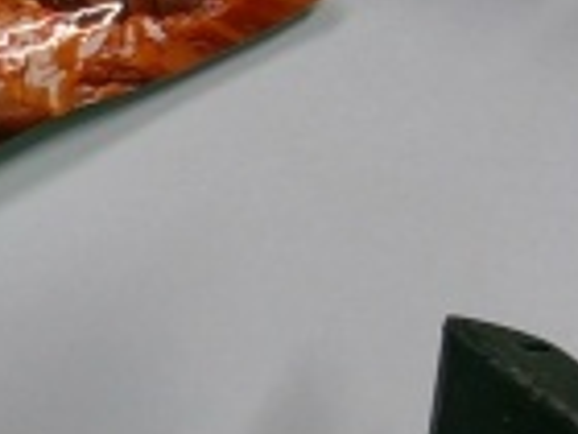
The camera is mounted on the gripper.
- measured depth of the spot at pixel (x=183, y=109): 8 inches
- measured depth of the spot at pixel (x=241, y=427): 6 inches
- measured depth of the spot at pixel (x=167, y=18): 8 inches
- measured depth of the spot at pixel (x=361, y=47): 9 inches
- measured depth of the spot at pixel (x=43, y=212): 7 inches
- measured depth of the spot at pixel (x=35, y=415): 6 inches
